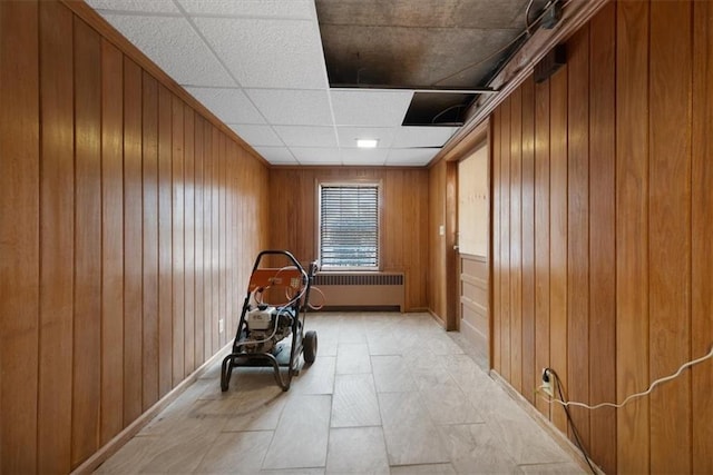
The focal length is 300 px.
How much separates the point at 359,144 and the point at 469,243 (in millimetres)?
1734

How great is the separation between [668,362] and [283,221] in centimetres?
427

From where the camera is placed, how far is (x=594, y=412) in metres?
1.45

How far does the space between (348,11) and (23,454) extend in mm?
2632

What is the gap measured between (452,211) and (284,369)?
2.68 meters

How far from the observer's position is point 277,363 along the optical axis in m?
2.46

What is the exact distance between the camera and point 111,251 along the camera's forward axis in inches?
63.7

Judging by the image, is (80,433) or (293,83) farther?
(293,83)

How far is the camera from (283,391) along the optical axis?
7.48 feet

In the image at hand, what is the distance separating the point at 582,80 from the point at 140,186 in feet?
8.33

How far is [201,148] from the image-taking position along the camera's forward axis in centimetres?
257

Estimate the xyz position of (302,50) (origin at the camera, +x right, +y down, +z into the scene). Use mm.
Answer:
(-319, -1105, 1751)

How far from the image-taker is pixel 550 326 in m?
1.76

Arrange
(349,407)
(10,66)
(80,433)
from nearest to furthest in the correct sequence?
(10,66) < (80,433) < (349,407)

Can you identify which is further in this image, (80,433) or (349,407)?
(349,407)

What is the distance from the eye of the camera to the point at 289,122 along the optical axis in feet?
9.36

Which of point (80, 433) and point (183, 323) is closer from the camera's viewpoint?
point (80, 433)

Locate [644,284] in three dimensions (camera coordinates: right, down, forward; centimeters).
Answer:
(116, 19, 120)

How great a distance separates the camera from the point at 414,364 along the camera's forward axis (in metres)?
2.76

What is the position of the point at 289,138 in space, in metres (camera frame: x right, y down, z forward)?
(-0.75, -1.11, 3.31)

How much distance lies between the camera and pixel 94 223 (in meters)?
1.50

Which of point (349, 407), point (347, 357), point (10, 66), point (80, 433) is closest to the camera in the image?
point (10, 66)

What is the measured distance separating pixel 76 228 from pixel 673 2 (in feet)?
8.63
